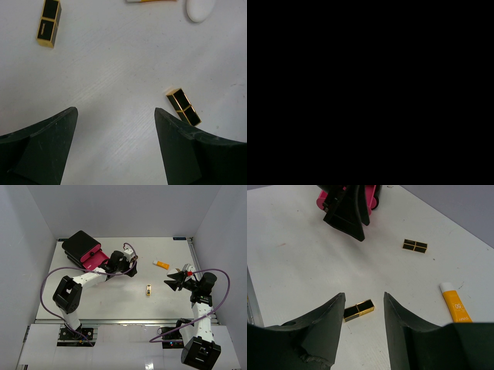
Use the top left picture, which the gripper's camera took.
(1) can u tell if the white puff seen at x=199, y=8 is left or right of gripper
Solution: right
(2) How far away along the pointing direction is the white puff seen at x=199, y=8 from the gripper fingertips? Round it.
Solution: about 0.25 m
